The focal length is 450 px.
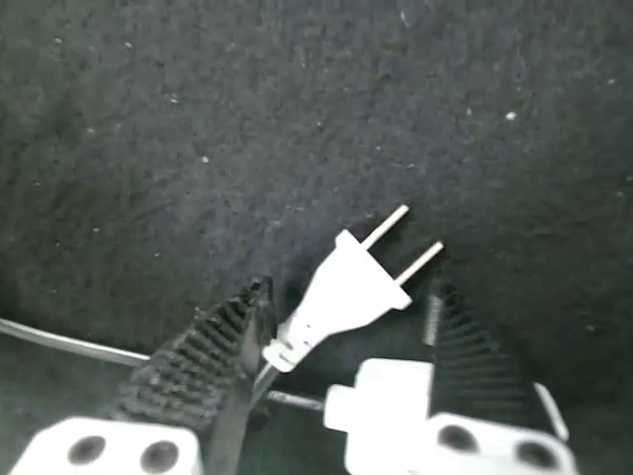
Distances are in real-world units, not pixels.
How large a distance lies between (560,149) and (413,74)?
0.124 ft

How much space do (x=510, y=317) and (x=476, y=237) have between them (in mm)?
23

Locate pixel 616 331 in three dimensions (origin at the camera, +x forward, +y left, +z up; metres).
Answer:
(0.110, -0.075, -0.025)

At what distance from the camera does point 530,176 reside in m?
0.106

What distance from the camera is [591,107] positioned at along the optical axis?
0.100m

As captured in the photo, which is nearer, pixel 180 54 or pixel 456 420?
pixel 456 420

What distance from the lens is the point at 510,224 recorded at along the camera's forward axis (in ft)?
0.359

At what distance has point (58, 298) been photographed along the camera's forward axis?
14.2 cm

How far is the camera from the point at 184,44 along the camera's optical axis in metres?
0.115

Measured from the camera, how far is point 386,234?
0.116m

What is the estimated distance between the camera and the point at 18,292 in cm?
14.4

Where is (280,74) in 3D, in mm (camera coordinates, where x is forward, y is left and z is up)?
(112, 8, 39)

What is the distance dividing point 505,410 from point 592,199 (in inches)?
2.13

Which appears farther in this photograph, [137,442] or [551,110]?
[551,110]

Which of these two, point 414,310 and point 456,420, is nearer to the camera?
point 456,420

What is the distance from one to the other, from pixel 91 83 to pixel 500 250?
0.380ft

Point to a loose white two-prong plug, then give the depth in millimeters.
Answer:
(346, 288), 113 millimeters

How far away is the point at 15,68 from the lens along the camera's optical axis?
12.5cm
